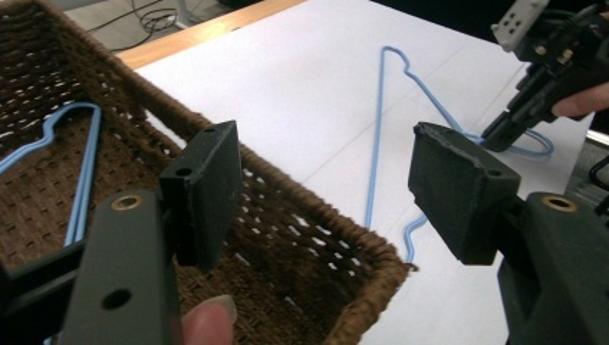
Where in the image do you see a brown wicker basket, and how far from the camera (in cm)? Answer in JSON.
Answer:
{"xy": [343, 252], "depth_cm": 14.6}

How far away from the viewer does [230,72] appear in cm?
42.8

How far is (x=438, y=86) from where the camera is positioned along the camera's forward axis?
42.9 centimetres

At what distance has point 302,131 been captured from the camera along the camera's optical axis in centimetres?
35.4

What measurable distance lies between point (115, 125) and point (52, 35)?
100mm

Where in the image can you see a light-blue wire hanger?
[377, 137]

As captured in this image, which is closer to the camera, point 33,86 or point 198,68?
point 33,86

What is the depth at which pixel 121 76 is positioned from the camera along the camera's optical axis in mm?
229

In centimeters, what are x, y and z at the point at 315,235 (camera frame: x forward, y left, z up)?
(15.8, -0.5, -3.2)

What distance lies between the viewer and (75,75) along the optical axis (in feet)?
1.079

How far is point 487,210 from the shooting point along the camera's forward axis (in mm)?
79

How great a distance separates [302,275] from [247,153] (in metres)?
0.079

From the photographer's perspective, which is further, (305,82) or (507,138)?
(305,82)

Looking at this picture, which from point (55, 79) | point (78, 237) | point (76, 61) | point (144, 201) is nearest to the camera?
point (144, 201)

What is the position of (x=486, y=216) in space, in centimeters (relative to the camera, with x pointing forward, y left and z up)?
(8.0, -4.7, -1.1)

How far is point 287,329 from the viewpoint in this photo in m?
0.213

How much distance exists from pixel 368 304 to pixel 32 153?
1.178 feet

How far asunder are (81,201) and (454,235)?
297 millimetres

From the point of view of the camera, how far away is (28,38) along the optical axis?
0.944ft
